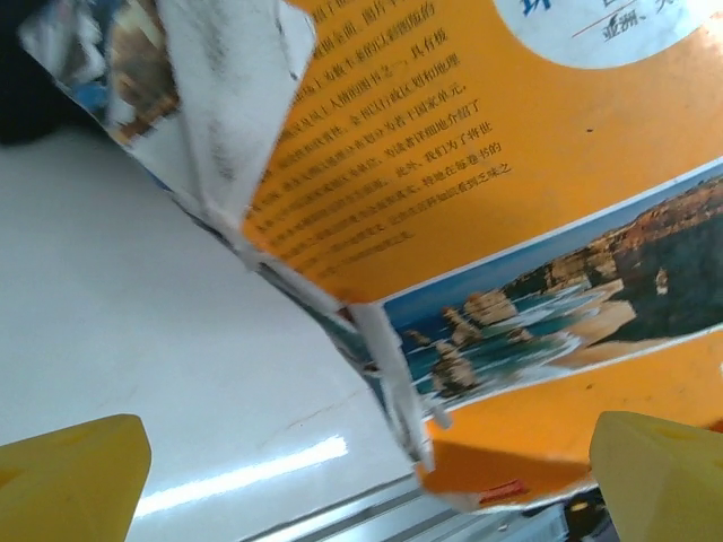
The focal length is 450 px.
Question: What is the Euclidean distance between the table at column 137, row 340 and the spot at column 214, row 387 (inches)? No need to be exact.
Answer: 2 inches.

Question: Find the distance between the table at column 137, row 340 and the camera. Give it in inches. No need to be exact.
Answer: 11 inches.

Question: I want to know how far the spot at column 639, row 447 is from the camera. Give it in inches. No need to be exact.
Answer: 3 inches.

